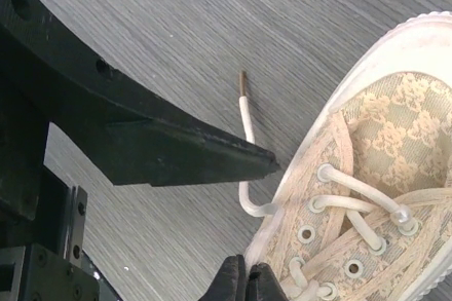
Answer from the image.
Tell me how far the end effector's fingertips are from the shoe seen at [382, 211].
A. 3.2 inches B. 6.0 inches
A
